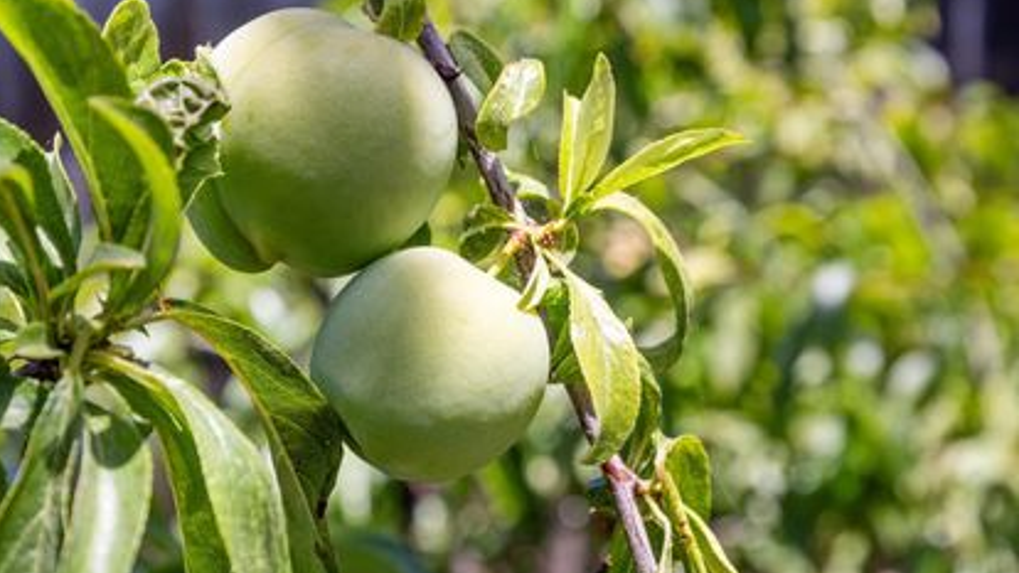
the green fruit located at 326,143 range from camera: 19.1 inches
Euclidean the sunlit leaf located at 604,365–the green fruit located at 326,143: 2.7 inches
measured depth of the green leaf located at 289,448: 19.4 inches
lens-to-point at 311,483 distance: 19.5 inches
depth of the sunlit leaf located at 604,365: 19.6 inches
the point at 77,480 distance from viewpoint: 17.7 inches
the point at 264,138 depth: 19.1 inches
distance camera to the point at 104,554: 17.0 inches
